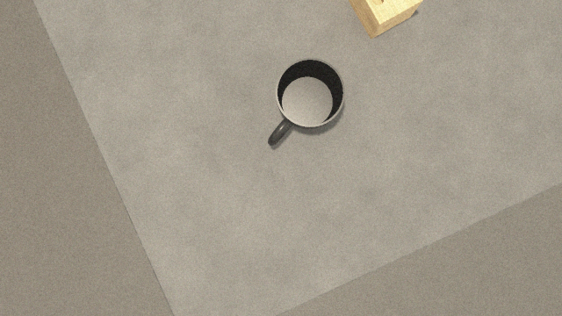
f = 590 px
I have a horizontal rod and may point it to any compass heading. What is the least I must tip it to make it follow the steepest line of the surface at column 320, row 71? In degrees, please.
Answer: 86
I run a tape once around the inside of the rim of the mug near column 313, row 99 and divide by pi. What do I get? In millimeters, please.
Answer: 74
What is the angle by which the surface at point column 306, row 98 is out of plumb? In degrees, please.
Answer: 90
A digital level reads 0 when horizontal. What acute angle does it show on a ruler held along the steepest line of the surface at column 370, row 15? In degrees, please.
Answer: 89
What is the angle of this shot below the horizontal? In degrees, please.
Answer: 87
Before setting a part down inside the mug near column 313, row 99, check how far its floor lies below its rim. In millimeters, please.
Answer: 76
